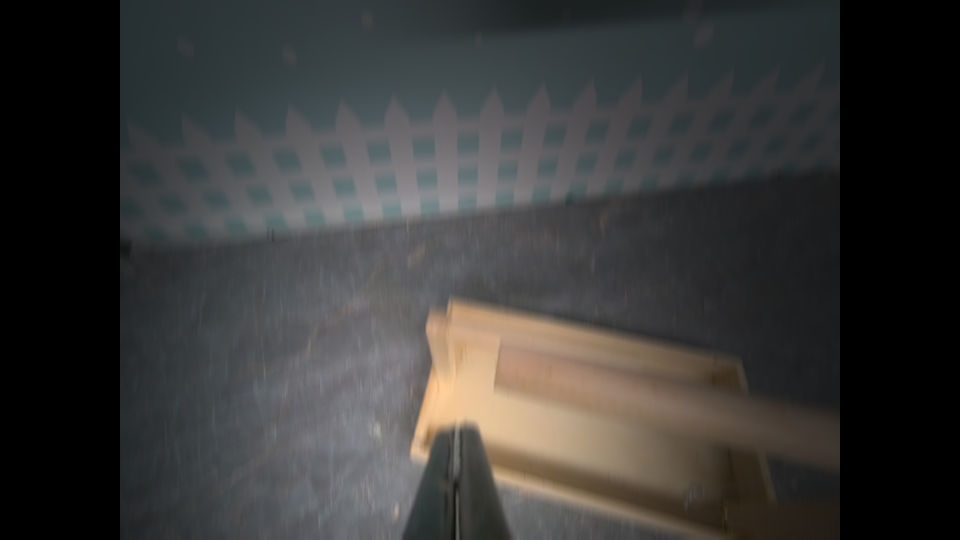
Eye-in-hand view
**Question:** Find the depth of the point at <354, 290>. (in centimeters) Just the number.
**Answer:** 41.4

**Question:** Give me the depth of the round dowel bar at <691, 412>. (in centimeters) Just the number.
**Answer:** 11.8

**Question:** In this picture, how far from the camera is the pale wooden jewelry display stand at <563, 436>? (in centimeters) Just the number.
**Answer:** 33.8

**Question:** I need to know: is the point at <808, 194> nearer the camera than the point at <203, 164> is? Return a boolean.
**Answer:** false

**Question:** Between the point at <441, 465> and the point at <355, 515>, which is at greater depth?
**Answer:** point at <355, 515>

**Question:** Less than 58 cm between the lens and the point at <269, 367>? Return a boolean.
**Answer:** true

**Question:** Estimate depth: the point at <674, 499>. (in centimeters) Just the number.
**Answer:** 31.8

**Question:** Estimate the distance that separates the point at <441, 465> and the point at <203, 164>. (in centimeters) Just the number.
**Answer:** 49.6

